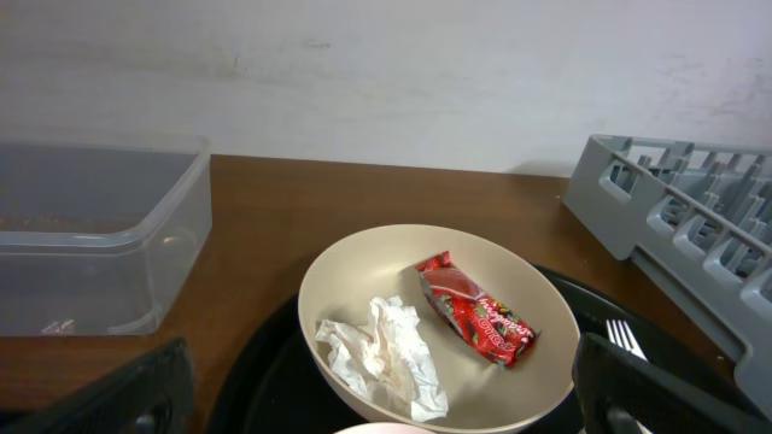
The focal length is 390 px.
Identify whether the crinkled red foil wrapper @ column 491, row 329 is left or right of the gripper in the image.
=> right
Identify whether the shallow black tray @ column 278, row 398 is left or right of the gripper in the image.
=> left
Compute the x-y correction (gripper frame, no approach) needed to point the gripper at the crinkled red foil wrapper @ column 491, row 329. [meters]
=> right 0.079 m, down 0.134 m
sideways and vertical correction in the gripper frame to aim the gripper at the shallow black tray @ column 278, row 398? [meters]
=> left 0.072 m, down 0.148 m
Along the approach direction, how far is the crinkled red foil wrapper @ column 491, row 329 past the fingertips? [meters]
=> 0.159 m
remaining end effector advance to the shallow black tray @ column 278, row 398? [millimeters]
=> 108 mm
